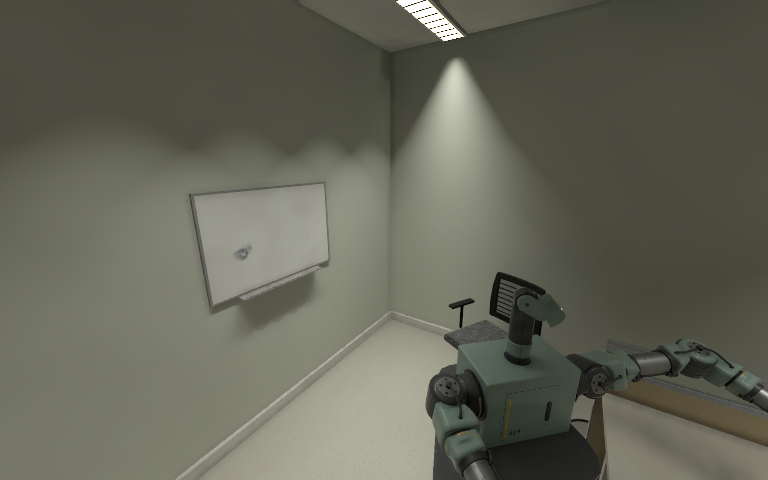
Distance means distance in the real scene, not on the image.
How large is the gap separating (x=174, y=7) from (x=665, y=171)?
2.710 m

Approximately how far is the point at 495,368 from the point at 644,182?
184.3cm

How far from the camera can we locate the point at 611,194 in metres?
1.940

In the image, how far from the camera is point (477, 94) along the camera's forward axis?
7.389ft

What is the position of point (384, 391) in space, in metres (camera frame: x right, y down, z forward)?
(0.004, 1.150, 2.225)

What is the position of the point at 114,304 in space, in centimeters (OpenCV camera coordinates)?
(-112.3, 26.9, 122.2)

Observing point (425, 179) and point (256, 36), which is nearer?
point (256, 36)

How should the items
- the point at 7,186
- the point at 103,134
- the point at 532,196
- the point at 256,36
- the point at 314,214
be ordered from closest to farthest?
the point at 7,186
the point at 103,134
the point at 256,36
the point at 314,214
the point at 532,196

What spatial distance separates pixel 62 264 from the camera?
108.0 centimetres

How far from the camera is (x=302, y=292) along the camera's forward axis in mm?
2094

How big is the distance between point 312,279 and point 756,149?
8.838 feet

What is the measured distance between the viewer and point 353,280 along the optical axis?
2.580m

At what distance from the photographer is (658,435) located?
103.6 cm

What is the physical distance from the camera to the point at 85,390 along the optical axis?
1183mm

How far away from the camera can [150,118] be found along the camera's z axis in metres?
1.235

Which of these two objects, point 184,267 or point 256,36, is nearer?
point 184,267

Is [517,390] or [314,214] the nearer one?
[517,390]

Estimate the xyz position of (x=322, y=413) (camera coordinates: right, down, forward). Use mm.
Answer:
(-427, 1205, 2036)

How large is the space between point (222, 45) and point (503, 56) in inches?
71.42

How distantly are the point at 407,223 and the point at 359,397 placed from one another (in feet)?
5.082

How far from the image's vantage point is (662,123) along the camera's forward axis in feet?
5.689

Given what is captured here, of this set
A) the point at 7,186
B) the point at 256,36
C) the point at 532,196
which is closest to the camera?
the point at 7,186

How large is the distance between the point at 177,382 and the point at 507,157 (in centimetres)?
251.2
